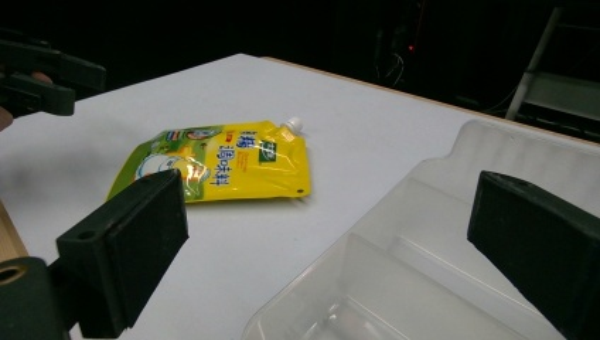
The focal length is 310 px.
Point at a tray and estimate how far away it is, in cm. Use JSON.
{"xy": [495, 140], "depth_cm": 22.7}
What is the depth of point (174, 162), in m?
0.328
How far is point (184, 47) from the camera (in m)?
1.200
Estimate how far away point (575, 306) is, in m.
0.063
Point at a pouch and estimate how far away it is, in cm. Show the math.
Pixel: (212, 163)
Endpoints: (122, 167), (307, 158)
Size in pixels = sqrt((307 - 122)**2 + (167 - 158)**2) = 185 px
True size ~ 20.4 cm
Depth = focal length * true size / size in pixels = 310 * 20.4 / 185 = 34.2 cm
